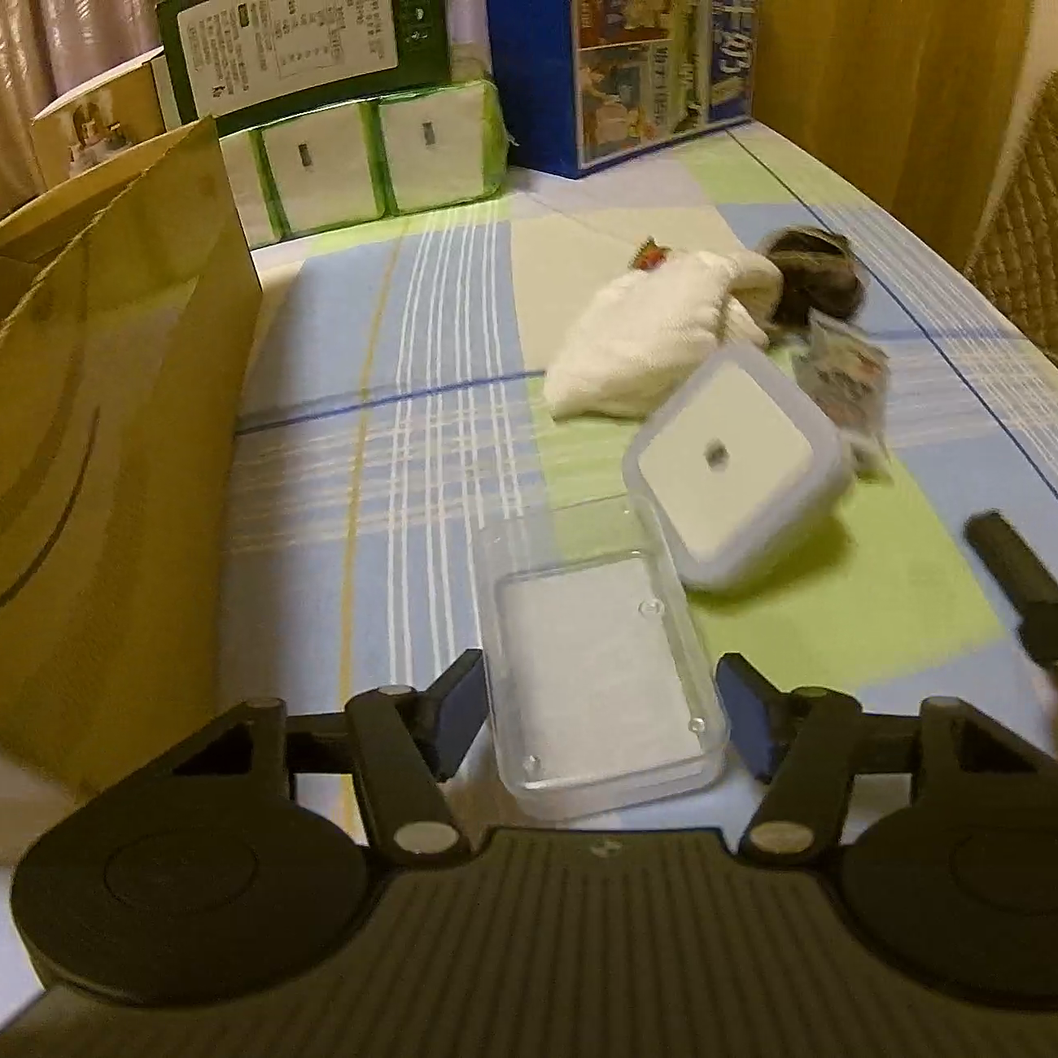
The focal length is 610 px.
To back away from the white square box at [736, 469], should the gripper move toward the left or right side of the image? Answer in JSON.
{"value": "left"}

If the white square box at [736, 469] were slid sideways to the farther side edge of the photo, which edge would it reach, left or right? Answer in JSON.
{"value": "left"}

